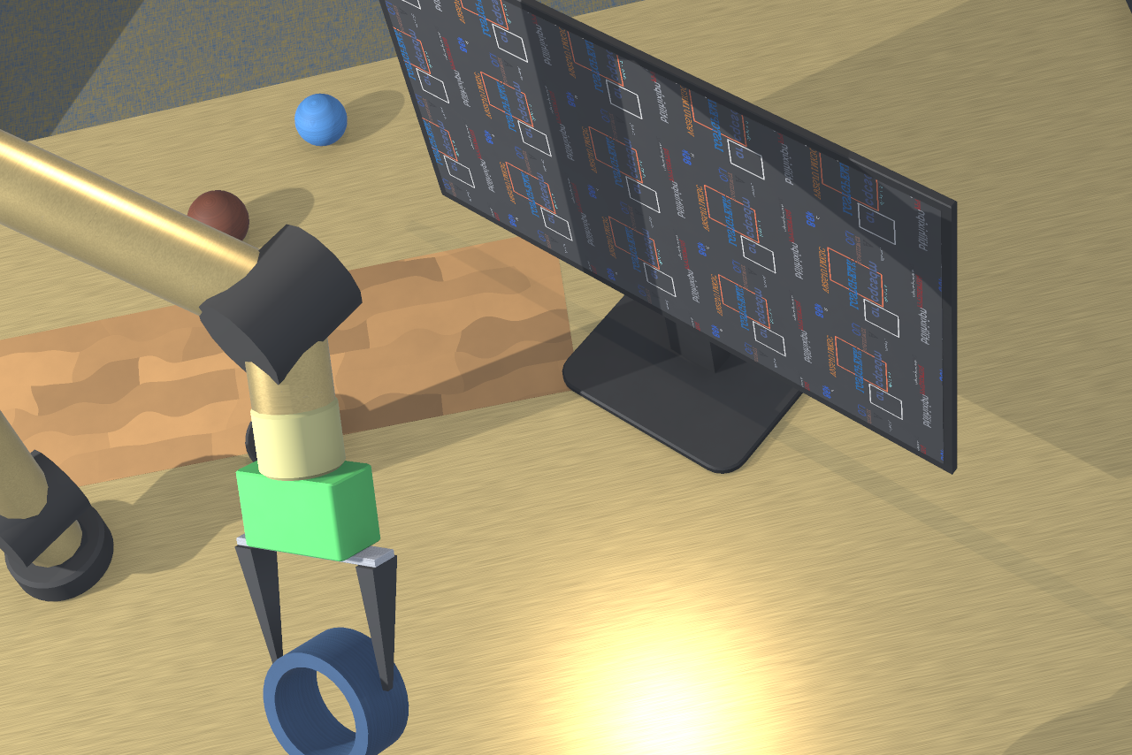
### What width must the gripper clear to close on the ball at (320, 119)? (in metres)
0.06m.

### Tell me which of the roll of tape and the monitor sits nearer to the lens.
The roll of tape.

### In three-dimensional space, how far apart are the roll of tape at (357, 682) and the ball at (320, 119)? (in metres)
0.93m.

